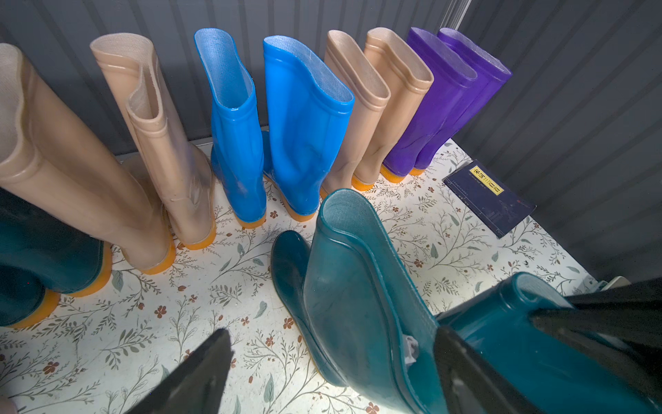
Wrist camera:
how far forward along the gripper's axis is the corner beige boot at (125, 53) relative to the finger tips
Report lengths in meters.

approximately 0.24 m

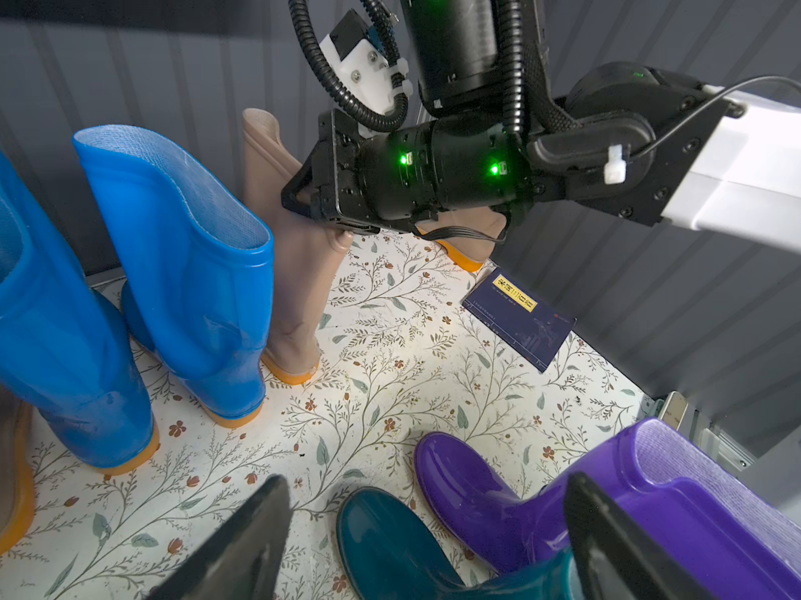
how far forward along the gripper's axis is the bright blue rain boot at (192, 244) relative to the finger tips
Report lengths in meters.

approximately 0.15 m

